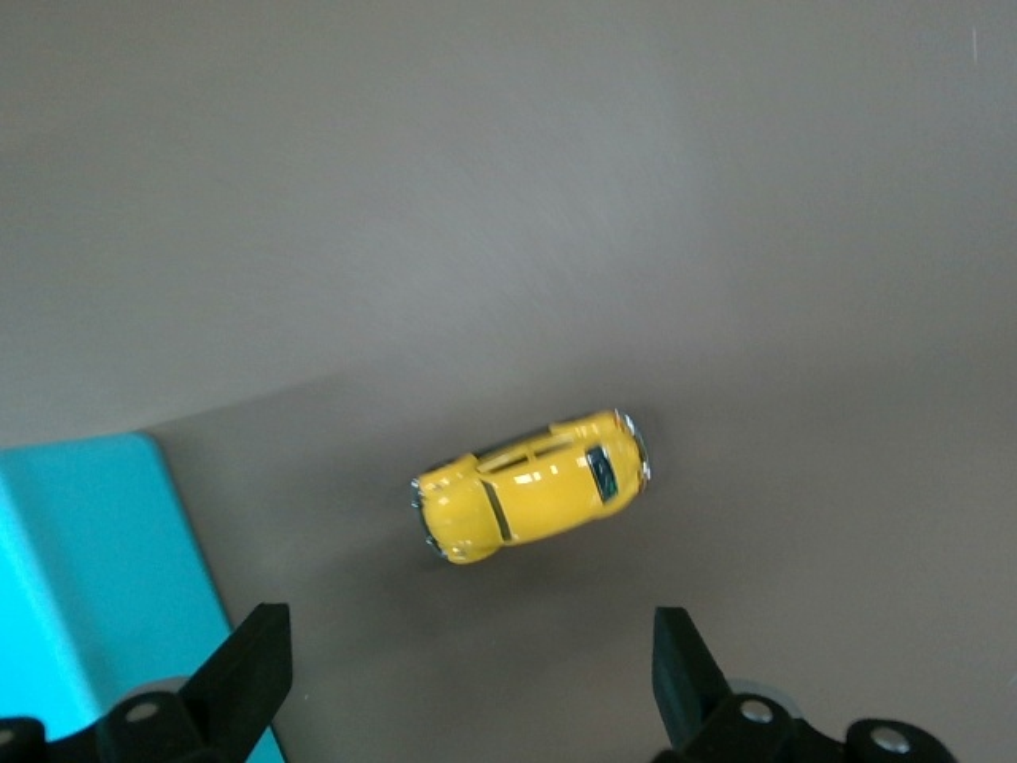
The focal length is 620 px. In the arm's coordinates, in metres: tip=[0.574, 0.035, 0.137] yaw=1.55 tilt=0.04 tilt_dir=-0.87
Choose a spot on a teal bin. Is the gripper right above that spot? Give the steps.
Teal bin: pixel (89, 571)
Spot straight below the gripper: (496, 505)
Offset right in the image: about -0.153 m
Offset up in the image: about -0.012 m
Image right, in the arm's axes = (cos(yaw), sin(yaw)) = (cos(1.55), sin(1.55)) = (0.021, 1.000)
Image up, in the arm's axes = (-sin(yaw), cos(yaw)) = (-1.000, 0.021)
Move = offset right * image right + offset up * image up = -0.153 * (0.021, 1.000) + (-0.012) * (-1.000, 0.021) = (0.009, -0.153) m
Target = tip + move = (0.574, 0.035) + (0.009, -0.153) = (0.583, -0.118) m
Distance to move = sqrt(0.009^2 + (-0.153)^2) = 0.153 m
Lined up (within 0.02 m)? 0.153 >= 0.02, so no
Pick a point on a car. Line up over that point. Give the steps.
Car: pixel (529, 487)
Spot straight below the gripper: (496, 505)
Offset right in the image: about 0.015 m
Offset up in the image: about 0.008 m
Image right, in the arm's axes = (cos(yaw), sin(yaw)) = (cos(1.55), sin(1.55)) = (0.021, 1.000)
Image up, in the arm's axes = (-sin(yaw), cos(yaw)) = (-1.000, 0.021)
Move = offset right * image right + offset up * image up = 0.015 * (0.021, 1.000) + 0.008 * (-1.000, 0.021) = (-0.008, 0.015) m
Target = tip + move = (0.574, 0.035) + (-0.008, 0.015) = (0.566, 0.050) m
Distance to move = sqrt((-0.008)^2 + 0.015^2) = 0.017 m
Already lined up (within 0.02 m)? 0.017 < 0.02, so yes
